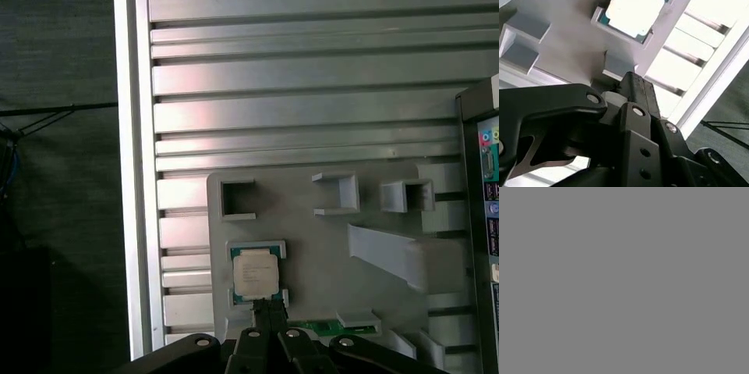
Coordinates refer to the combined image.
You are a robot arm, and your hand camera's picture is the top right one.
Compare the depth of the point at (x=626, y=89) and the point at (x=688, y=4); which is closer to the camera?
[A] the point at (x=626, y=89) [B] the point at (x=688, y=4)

A

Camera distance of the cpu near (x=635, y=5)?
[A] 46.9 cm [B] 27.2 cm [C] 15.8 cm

B

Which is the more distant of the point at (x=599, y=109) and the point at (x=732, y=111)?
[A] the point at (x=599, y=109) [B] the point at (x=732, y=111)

B

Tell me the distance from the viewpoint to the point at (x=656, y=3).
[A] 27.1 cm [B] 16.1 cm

A

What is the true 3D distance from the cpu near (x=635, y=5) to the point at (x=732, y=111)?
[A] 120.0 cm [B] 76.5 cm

A

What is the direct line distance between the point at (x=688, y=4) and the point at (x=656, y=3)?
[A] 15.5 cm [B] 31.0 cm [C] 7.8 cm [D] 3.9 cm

D

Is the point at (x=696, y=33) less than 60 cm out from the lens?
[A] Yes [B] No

A

